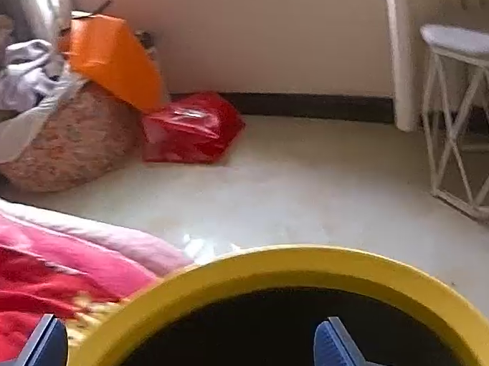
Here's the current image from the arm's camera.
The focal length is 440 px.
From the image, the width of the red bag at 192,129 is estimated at thirty-seven centimetres.
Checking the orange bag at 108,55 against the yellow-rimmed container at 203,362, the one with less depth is the yellow-rimmed container.
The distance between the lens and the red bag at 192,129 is one hundred forty-nine centimetres.
